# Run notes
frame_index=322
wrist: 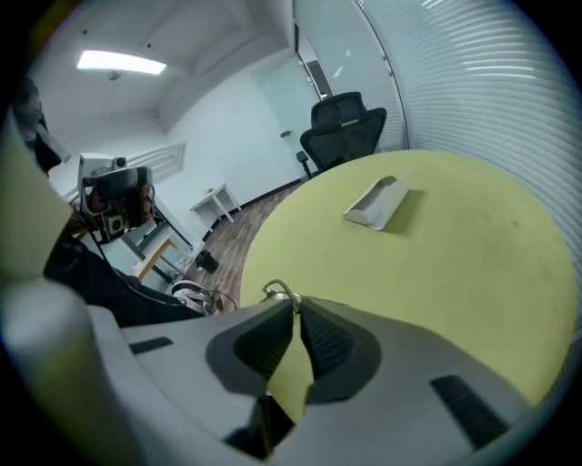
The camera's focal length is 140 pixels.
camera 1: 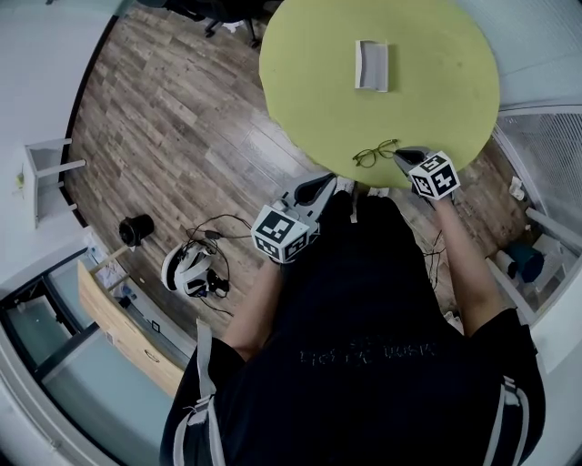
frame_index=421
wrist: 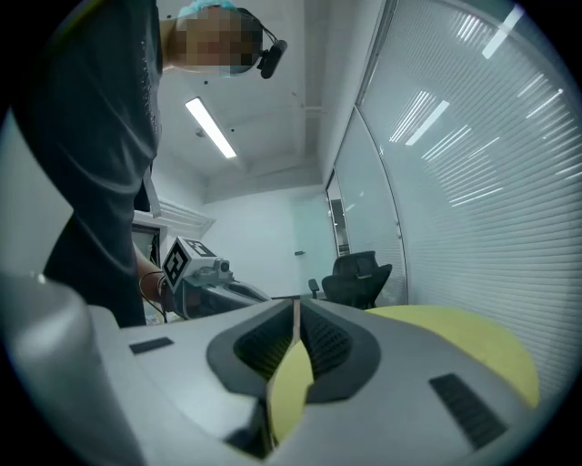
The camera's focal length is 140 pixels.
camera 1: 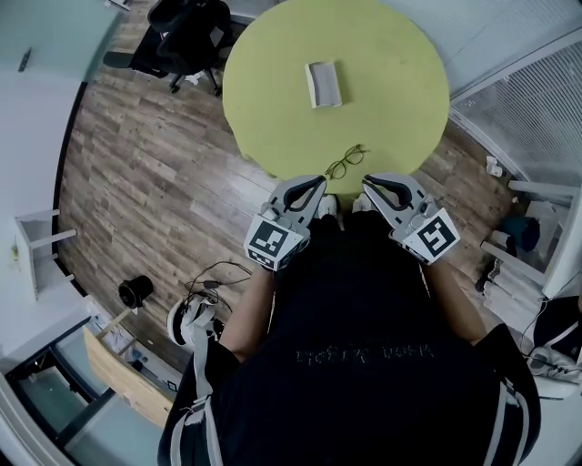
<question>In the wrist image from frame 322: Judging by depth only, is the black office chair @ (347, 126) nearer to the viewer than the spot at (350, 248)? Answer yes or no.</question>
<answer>No</answer>
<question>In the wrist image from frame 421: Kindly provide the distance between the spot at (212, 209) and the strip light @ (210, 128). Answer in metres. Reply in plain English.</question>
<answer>Best guess: 2.07m.</answer>
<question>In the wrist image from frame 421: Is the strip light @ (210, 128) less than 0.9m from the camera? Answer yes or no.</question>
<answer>No</answer>
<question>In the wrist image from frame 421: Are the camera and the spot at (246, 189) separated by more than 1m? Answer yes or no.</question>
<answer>Yes</answer>
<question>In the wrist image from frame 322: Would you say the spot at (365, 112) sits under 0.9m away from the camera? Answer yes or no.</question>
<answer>Yes</answer>
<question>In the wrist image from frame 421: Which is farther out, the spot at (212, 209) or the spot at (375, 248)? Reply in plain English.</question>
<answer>It would be the spot at (212, 209).</answer>
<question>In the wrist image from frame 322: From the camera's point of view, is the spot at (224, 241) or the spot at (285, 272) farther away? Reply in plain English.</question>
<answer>Looks like the spot at (224, 241).</answer>
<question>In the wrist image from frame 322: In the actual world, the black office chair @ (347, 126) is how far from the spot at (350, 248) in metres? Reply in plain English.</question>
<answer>~0.68m</answer>
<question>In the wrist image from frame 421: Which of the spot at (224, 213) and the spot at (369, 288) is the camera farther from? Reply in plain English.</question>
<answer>The spot at (224, 213) is farther.</answer>
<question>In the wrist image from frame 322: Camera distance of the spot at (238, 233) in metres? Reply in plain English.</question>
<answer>2.29m.</answer>
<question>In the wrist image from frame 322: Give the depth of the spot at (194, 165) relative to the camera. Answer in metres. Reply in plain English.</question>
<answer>It's roughly 2.45m from the lens.</answer>
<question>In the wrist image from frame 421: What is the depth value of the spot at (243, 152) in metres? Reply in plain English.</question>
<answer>It's about 2.84m away.</answer>
